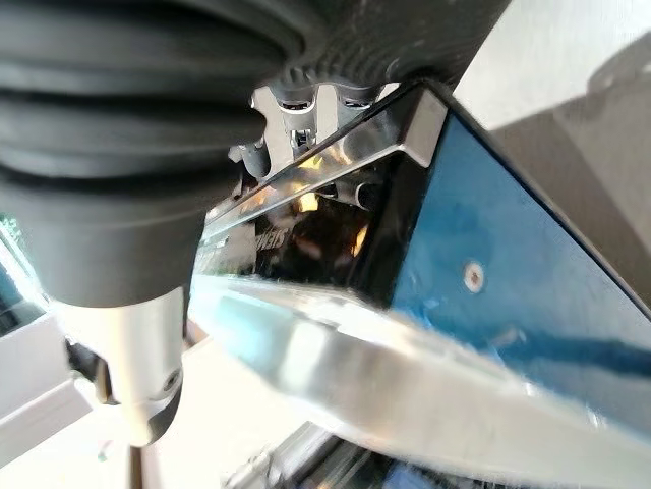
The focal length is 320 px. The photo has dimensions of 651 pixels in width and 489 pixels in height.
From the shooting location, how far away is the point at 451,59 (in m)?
0.07

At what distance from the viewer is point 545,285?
95mm

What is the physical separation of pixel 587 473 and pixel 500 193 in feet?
0.45

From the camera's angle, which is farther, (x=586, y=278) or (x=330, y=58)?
(x=586, y=278)

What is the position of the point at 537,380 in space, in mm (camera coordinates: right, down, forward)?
(66, 35, 93)

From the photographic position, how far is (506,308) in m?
0.09

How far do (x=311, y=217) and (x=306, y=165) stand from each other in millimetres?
26

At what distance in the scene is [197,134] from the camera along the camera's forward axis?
52mm

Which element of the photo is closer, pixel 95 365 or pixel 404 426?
pixel 95 365

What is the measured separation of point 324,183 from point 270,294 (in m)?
0.04

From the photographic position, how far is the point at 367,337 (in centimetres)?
9.9

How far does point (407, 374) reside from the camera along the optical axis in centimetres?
10.3

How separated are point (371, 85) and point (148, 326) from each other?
0.08 metres

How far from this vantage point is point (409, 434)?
0.374 ft

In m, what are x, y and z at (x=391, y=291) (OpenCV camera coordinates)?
(0.017, 0.007, 0.068)

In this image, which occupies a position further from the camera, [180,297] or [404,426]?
[404,426]

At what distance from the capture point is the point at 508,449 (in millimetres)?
117

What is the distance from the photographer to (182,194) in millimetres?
57

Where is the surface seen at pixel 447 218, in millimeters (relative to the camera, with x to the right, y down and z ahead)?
(32, -10, 76)

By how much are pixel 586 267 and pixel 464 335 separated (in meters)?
0.06
